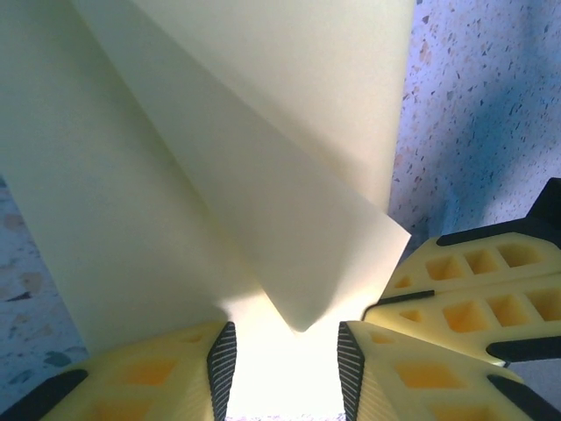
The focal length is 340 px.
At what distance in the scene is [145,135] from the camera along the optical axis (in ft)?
0.206

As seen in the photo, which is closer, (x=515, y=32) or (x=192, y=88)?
(x=192, y=88)

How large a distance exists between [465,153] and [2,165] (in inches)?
6.10

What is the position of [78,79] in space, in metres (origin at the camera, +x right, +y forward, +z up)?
(-0.032, 0.053, 0.020)

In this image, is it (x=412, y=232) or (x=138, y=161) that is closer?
(x=138, y=161)

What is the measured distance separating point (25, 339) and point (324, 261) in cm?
7.5

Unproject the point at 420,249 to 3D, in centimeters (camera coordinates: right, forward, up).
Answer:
(5.2, 12.6, -1.5)

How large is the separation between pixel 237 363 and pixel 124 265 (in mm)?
51

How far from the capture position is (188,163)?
70 mm

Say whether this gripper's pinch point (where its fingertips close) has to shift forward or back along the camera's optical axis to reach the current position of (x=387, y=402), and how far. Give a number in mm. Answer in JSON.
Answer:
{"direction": "back", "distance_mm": 40}

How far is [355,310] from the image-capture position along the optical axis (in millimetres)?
119

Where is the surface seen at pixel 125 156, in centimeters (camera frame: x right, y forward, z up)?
(-2.8, 6.2, 1.0)

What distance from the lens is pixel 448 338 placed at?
96 mm

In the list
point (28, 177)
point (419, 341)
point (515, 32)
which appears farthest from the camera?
point (515, 32)

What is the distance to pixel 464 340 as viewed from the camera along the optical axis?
94 millimetres

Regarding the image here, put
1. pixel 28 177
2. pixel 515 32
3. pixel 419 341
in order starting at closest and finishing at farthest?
pixel 28 177
pixel 419 341
pixel 515 32

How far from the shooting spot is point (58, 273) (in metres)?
0.061

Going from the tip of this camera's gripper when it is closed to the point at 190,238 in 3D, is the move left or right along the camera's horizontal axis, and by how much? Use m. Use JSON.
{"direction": "left", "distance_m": 0.021}

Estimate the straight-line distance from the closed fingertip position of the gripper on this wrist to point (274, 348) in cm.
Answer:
1.8

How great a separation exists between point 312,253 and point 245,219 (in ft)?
0.089

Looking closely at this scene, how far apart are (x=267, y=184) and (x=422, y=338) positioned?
0.209 ft

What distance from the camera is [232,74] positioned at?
0.228 ft

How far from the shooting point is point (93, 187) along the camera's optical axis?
0.060 metres

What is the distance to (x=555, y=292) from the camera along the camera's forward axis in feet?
0.320

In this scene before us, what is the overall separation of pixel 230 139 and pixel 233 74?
1.3cm

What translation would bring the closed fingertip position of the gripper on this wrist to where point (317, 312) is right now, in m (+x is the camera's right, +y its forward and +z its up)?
(0.011, 0.020, 0.000)
